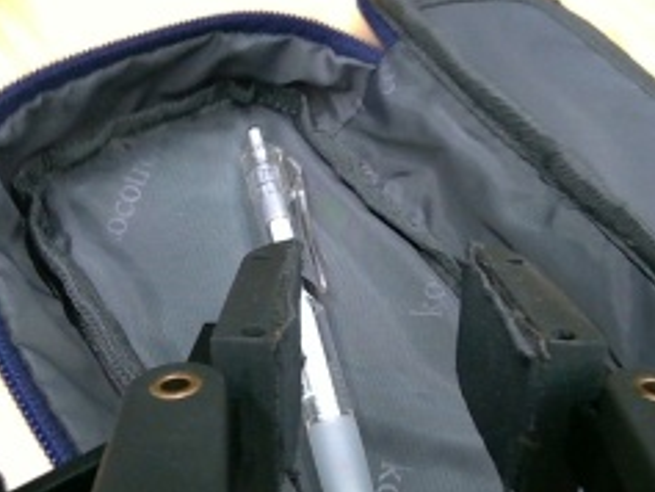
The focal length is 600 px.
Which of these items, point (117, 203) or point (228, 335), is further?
point (117, 203)

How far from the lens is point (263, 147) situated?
188 mm

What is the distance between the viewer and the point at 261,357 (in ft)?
0.241

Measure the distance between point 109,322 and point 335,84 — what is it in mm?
101

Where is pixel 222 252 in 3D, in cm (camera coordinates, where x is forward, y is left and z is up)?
(16.9, 2.9, -0.2)

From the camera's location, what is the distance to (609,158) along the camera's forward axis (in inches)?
6.69

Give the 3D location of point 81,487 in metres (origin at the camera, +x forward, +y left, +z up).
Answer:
(0.064, 0.027, -0.026)

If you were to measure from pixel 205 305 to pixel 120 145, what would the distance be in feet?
0.193

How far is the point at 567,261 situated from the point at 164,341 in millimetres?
105

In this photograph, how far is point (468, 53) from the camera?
0.190m

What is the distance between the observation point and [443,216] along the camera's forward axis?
0.587 feet

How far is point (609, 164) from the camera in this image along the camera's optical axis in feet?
0.549

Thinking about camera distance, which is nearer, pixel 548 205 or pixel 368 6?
pixel 548 205

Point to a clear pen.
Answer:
(280, 214)

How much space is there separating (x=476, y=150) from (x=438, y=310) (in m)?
0.046

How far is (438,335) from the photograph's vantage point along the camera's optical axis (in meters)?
0.161

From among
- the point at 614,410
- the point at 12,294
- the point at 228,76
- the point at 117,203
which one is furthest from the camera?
the point at 228,76

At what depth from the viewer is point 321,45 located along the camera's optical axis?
186 millimetres
